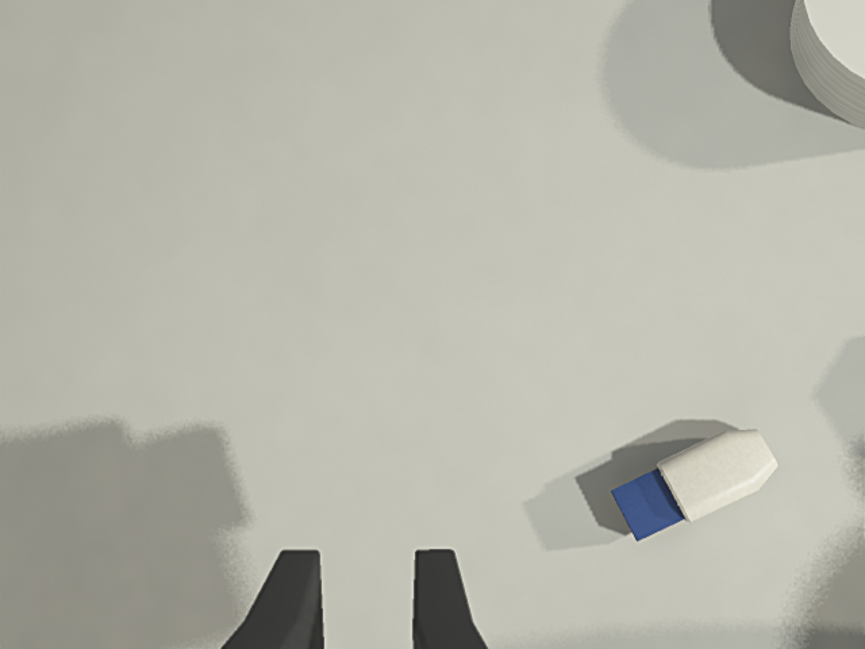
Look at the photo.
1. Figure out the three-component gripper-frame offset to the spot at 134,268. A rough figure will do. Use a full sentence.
From the current fingertip position, the spot at 134,268 is reached by moving 75 mm left, 28 mm up and 119 mm forward.
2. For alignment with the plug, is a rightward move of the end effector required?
Yes.
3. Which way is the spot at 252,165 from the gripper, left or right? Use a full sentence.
To center on the spot at 252,165, the arm must translate left.
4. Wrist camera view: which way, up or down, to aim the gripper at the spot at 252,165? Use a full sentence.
In the gripper's camera frame, the direction toward the spot at 252,165 is up.
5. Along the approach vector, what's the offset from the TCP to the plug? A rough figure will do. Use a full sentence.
Only counting the approach direction, the plug is forward of the fingertip plane by 47 mm.
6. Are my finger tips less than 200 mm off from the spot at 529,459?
Yes.
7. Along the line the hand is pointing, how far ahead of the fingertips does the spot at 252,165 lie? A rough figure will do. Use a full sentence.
Projected onto the approach axis, the distance from the fingertips to the spot at 252,165 comes to 125 mm.
